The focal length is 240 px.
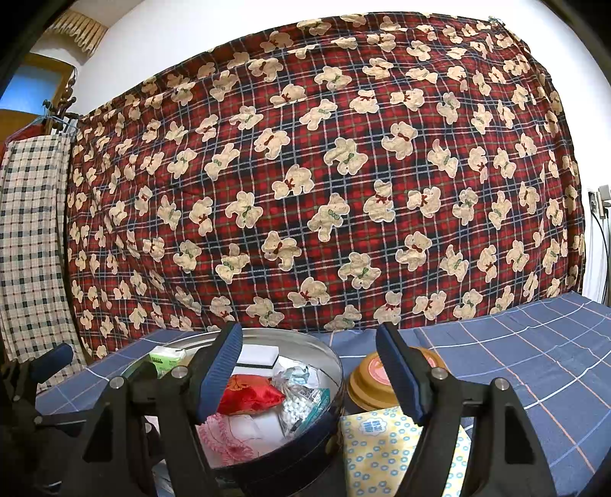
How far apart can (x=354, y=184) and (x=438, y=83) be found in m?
0.316

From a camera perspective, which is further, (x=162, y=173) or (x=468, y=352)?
(x=162, y=173)

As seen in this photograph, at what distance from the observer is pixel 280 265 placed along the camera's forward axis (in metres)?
0.435

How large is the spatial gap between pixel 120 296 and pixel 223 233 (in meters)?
0.462

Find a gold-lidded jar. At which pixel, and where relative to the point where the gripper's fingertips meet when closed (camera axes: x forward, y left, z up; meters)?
[378, 382], offset (0.075, -0.069, -0.082)

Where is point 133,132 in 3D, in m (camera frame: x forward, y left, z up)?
(0.462, 0.509, 0.381)

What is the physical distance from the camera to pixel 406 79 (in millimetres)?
352

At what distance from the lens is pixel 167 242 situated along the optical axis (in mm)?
459

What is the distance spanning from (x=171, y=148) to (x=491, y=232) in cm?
74.7

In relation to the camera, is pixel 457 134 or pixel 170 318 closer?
pixel 457 134

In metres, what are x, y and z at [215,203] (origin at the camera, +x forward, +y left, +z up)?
(0.432, 0.184, 0.120)

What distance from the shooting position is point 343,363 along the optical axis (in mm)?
340

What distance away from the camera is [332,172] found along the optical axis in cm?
39.3

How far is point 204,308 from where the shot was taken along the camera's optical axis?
19.19 inches

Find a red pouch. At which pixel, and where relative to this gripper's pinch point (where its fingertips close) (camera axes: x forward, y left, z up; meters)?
(250, 396), offset (0.050, 0.052, -0.080)

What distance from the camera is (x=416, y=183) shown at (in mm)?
385

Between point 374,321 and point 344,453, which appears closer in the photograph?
point 344,453

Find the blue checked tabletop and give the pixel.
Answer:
[535,344]

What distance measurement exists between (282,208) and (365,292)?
0.217 meters

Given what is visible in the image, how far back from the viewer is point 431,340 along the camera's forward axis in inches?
14.03
